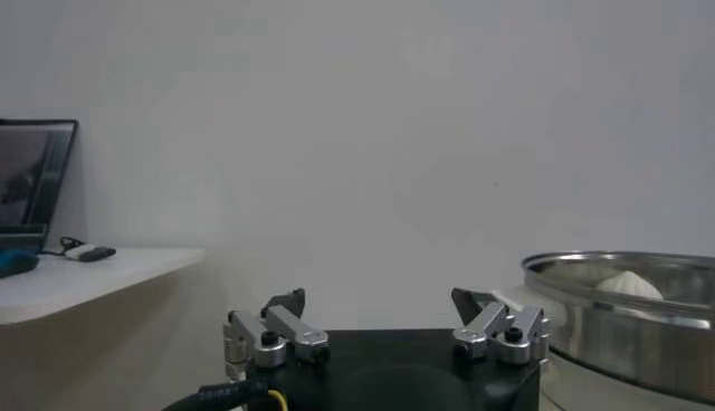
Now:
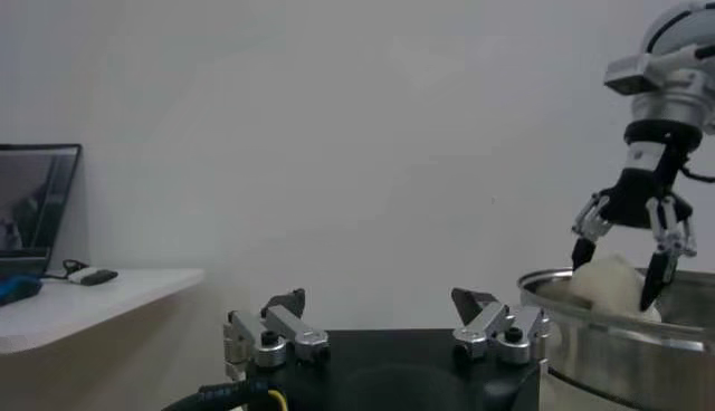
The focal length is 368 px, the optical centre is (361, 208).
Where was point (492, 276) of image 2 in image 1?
[493, 260]
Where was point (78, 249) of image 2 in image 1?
[76, 226]
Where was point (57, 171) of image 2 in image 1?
[53, 147]
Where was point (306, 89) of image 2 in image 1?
[308, 67]
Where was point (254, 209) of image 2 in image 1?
[254, 189]
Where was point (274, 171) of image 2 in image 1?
[274, 150]
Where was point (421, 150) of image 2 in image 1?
[425, 131]
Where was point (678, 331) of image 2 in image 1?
[684, 308]
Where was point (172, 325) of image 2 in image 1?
[171, 305]
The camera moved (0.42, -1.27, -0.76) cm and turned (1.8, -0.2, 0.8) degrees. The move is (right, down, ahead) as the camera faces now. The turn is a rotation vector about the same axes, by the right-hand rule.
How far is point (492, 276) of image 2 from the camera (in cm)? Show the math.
Match in image 1: (493, 260)
Lens distortion: small
With the camera's turn undone = (493, 260) rotated by (-1.8, 0.2, -0.8) degrees = (496, 270)
Parallax in y = 270 - 276 = -6 px, too small to triangulate
Estimated depth: about 66.8 cm
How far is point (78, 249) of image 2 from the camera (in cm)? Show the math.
Match in image 1: (76, 226)
Lens distortion: small
With the camera's turn undone = (76, 226) rotated by (-1.8, 0.2, -0.8) degrees = (78, 242)
Parallax in y = 242 - 249 = -7 px, too small to triangulate
Estimated depth: about 67.6 cm
